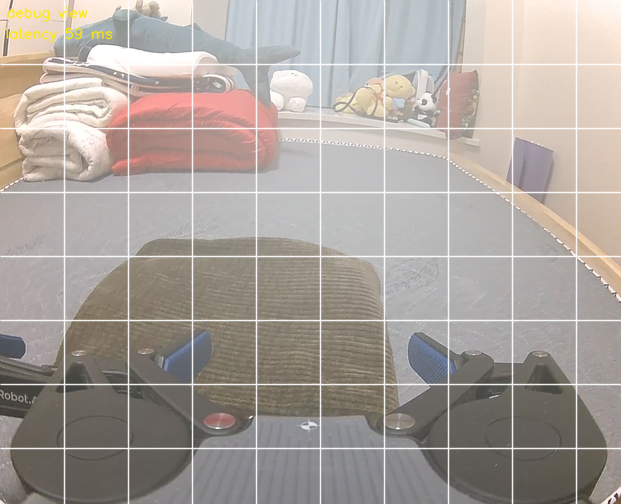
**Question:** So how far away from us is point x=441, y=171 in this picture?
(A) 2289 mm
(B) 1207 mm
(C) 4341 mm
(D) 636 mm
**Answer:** (B) 1207 mm

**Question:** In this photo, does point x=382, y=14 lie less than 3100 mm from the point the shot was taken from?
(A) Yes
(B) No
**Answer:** (A) Yes

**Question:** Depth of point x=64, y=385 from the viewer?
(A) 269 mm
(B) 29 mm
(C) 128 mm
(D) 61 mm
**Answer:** (D) 61 mm

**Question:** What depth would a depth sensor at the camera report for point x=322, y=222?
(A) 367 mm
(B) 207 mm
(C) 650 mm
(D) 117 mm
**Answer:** (C) 650 mm

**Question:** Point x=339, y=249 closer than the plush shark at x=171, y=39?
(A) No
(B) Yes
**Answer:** (B) Yes

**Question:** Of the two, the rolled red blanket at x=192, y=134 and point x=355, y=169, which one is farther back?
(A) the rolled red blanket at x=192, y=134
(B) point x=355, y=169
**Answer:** (B) point x=355, y=169

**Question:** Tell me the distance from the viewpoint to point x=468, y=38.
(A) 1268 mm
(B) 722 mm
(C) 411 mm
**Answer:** (A) 1268 mm

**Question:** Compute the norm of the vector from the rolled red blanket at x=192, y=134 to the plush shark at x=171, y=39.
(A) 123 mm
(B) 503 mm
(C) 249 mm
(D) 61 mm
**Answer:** (B) 503 mm

